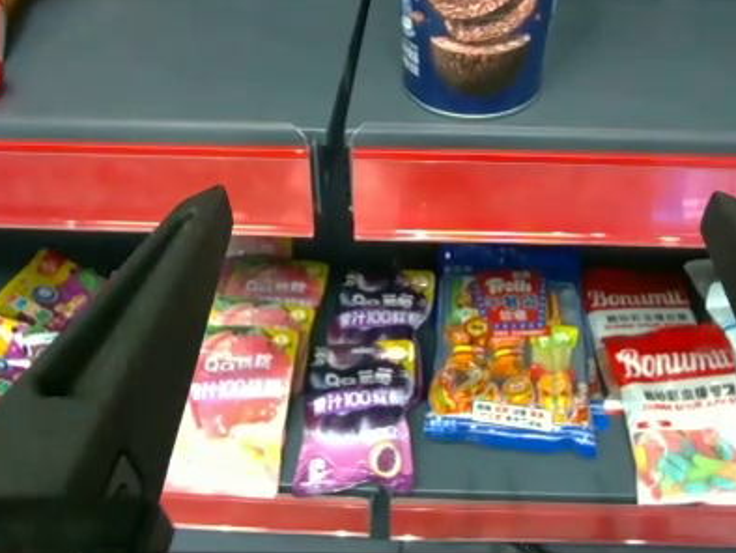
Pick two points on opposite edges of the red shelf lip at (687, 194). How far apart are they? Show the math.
Physical size ≈ 3.9 cm
Edges: (686, 246), (688, 156)
Apparent size = √((688 - 686)² + (246 - 156)²) = 90 px
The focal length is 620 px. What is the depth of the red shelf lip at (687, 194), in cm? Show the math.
Distance from the camera = focal length × physical size / apparent size = 620 × 3.9 / 90 = 26.9 cm
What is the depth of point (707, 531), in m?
0.577
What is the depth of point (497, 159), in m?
0.255
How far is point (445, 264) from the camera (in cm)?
69.7
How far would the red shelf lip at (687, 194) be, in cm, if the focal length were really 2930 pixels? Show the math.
Distance from the camera = focal length × physical size / apparent size = 2930 × 3.9 / 90 = 127.0 cm
